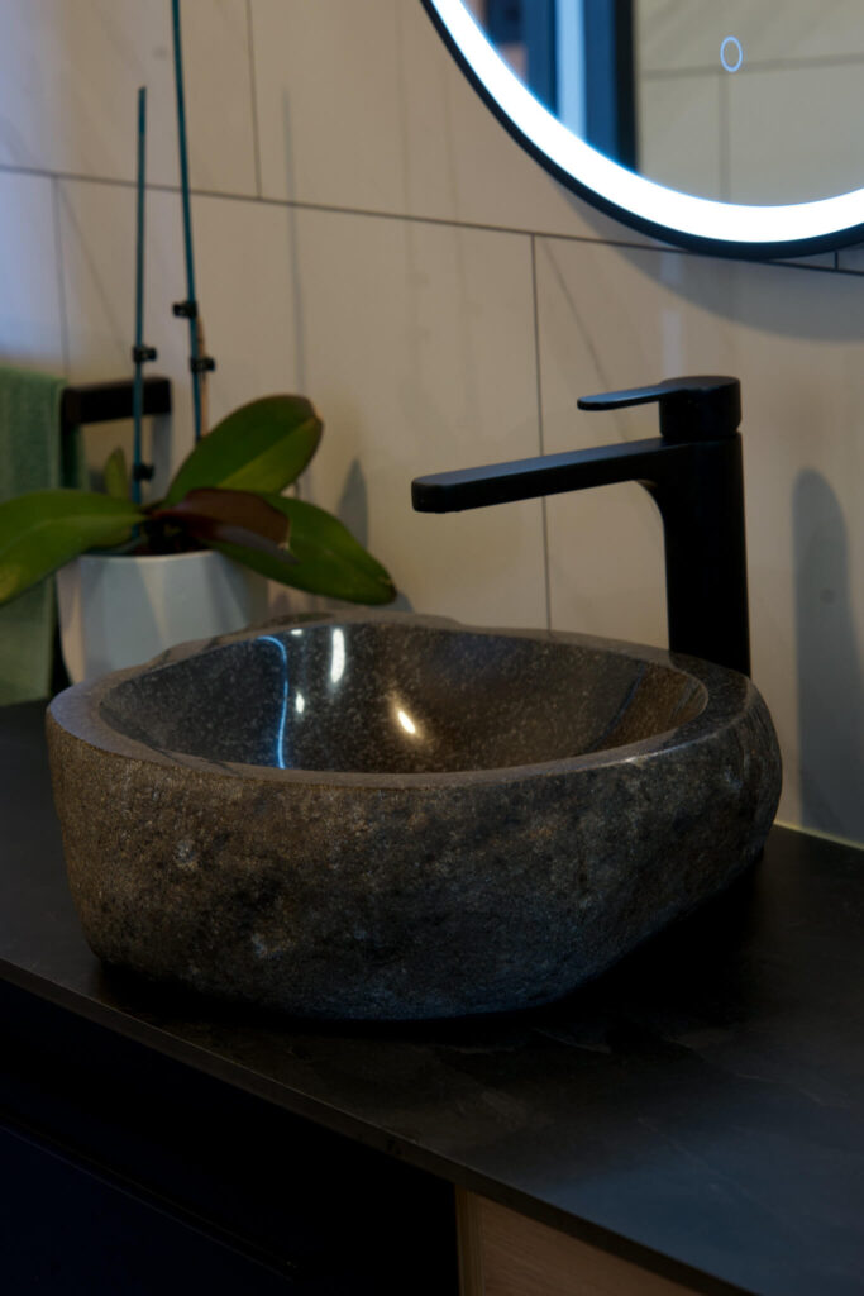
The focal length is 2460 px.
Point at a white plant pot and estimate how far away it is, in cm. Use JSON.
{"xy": [148, 606], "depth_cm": 167.5}
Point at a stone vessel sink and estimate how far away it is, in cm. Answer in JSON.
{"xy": [400, 809], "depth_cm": 121.8}
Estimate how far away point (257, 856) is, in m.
1.234
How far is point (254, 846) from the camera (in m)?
1.234
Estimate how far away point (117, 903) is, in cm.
128.4
